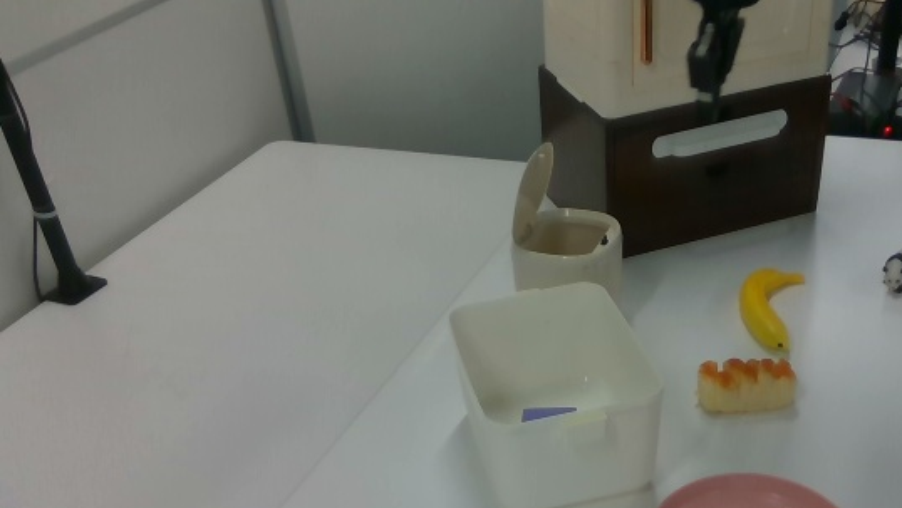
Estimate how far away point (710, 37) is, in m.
1.027
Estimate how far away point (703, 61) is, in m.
1.025
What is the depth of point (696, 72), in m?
1.047
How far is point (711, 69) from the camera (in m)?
1.039
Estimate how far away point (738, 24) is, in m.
1.059
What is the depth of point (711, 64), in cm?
103.3
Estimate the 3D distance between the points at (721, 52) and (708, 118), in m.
0.074
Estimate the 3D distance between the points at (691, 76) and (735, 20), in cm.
7.5
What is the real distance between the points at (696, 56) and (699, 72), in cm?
2.4
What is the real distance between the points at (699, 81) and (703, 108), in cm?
3.8
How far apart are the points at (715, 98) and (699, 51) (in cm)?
8.1
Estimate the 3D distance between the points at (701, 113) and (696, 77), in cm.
4.6
